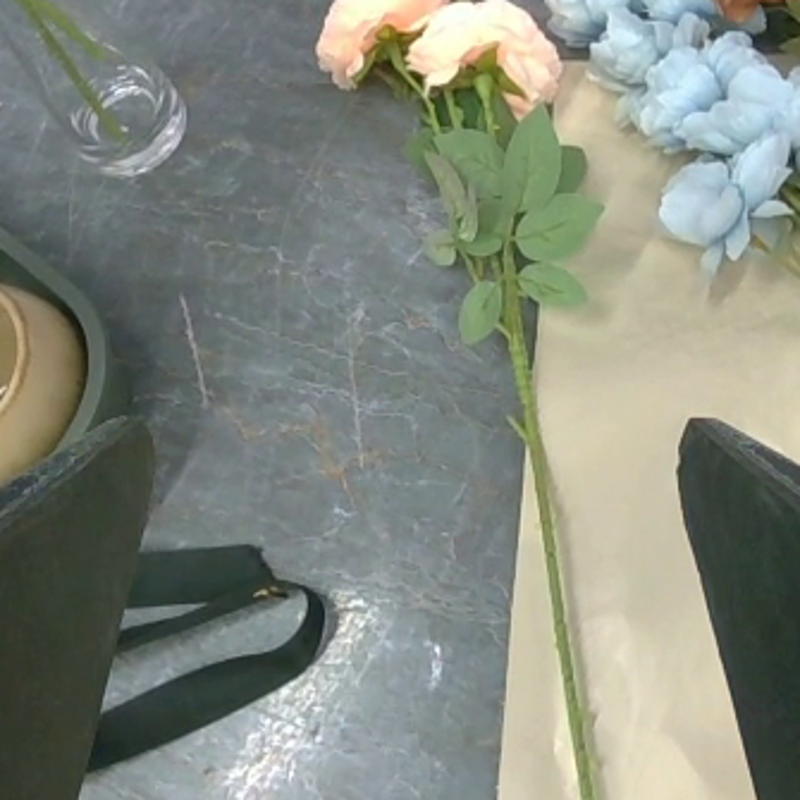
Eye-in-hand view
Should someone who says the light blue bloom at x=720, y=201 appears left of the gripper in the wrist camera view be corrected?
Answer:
yes
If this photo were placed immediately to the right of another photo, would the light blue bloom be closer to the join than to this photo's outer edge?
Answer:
no
